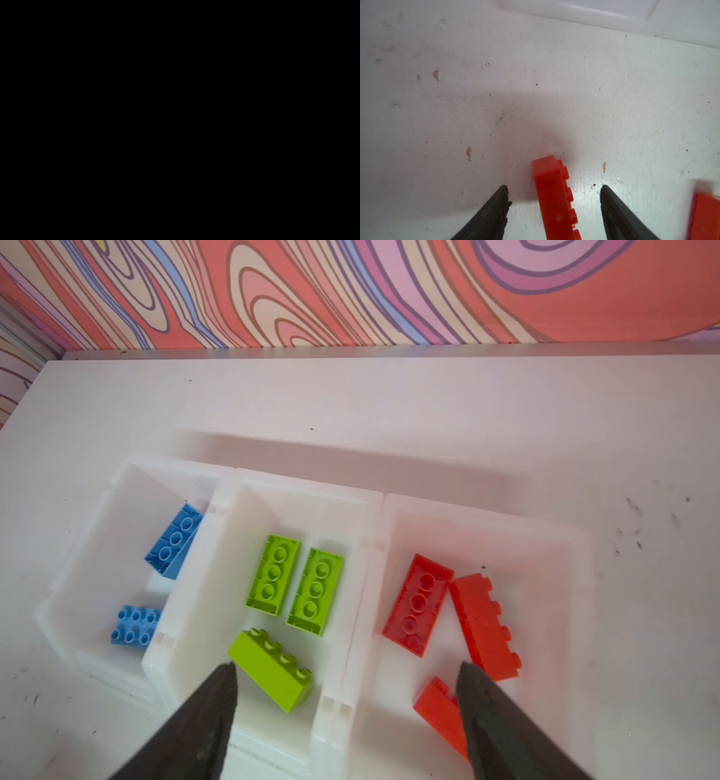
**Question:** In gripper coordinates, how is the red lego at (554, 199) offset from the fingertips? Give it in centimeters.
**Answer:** Right 0.1 centimeters, down 0.2 centimeters and back 0.2 centimeters.

